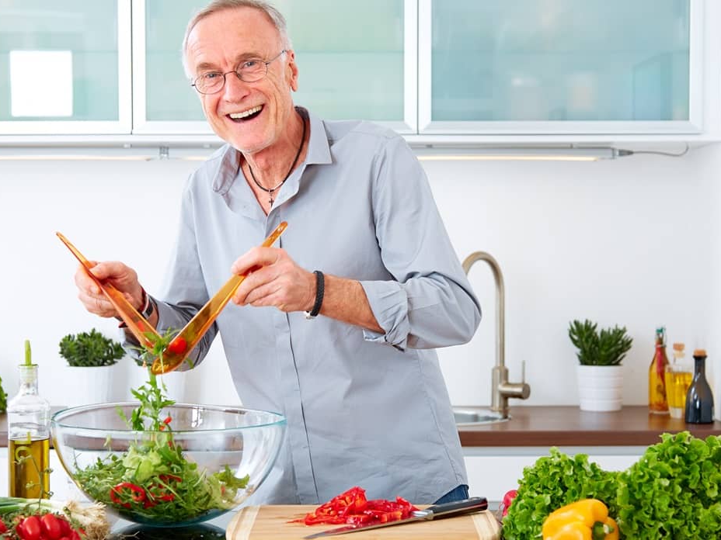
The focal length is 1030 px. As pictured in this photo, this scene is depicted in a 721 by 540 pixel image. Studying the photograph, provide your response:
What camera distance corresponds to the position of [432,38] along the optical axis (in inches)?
113

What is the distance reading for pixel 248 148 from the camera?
70.1 inches

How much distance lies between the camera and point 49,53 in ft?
9.43

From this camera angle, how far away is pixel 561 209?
3188 mm

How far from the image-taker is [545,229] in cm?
319

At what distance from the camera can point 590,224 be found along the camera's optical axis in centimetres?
320

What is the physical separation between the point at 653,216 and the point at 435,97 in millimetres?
837

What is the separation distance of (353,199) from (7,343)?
5.89ft

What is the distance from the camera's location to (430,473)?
5.82 feet

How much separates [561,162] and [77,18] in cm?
149

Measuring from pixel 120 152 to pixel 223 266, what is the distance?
1203mm

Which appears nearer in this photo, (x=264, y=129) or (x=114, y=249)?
(x=264, y=129)

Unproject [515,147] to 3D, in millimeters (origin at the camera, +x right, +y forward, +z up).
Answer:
(442, 2950, 349)

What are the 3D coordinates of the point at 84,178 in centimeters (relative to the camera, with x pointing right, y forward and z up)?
(-85, 319, 28)

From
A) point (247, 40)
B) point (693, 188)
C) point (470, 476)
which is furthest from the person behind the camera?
point (693, 188)

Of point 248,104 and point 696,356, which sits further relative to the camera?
point 696,356

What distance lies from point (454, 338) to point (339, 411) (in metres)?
0.25

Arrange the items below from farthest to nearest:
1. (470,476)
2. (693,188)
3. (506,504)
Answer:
1. (693,188)
2. (470,476)
3. (506,504)

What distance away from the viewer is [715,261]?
119 inches

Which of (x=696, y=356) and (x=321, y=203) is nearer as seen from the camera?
(x=321, y=203)

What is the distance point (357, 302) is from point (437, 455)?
380 millimetres

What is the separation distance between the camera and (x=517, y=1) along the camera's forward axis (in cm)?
288

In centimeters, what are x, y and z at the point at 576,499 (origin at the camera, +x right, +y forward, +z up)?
(25, 120, -27)
